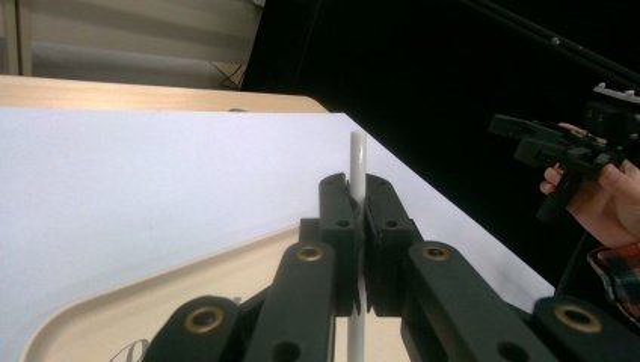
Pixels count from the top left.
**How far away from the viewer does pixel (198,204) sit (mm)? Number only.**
327

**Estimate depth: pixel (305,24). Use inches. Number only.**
56

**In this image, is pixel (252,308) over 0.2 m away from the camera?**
nope

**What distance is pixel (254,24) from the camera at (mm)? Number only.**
1835

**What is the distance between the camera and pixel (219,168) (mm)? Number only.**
386

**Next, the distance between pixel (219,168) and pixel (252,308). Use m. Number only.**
0.34

